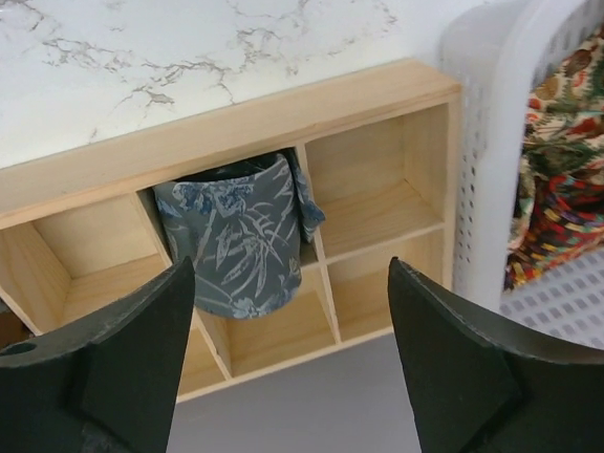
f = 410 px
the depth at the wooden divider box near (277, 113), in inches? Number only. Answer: 7.8
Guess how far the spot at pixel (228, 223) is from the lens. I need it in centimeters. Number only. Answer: 17.5
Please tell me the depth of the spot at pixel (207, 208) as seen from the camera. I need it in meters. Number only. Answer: 0.170
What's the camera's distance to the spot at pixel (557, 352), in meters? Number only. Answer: 0.074
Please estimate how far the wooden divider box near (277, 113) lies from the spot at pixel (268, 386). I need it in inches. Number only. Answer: 8.5
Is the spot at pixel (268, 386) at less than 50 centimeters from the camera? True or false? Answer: True
